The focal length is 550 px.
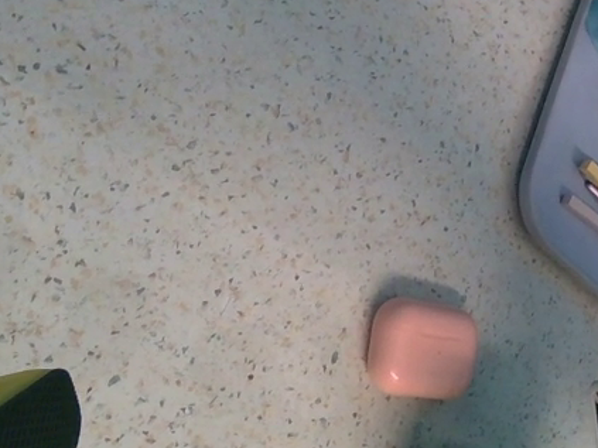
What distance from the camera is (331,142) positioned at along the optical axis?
255 millimetres

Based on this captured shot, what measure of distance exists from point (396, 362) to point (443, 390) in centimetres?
3.3

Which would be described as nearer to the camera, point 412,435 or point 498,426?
point 412,435

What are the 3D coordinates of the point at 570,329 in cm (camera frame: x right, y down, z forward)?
(17.0, 6.6, 33.7)

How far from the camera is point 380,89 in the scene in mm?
270

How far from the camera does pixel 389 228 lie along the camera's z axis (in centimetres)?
27.0

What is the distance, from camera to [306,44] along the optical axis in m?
0.250

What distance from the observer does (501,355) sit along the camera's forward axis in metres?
0.305

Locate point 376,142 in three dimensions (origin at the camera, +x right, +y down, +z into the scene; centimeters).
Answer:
(3.8, -4.0, 26.8)

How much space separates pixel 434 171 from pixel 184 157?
0.133m

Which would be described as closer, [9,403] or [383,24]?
[9,403]

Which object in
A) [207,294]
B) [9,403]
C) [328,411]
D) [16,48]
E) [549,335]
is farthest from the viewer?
[549,335]

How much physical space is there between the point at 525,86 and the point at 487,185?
7.3 centimetres

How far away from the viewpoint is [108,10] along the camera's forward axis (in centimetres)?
20.8

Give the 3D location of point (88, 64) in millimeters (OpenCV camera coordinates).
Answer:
(-77, -59, 204)

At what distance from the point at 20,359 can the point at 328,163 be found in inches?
5.67

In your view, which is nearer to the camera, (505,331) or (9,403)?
(9,403)

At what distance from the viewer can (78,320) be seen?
0.200 meters

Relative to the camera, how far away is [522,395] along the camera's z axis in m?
0.313

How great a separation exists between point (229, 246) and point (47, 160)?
75 millimetres

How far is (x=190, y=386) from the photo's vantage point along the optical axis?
21.9 cm

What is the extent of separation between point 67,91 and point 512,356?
263mm

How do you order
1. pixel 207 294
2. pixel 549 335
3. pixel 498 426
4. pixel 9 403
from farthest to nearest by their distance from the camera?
pixel 549 335 > pixel 498 426 > pixel 207 294 > pixel 9 403
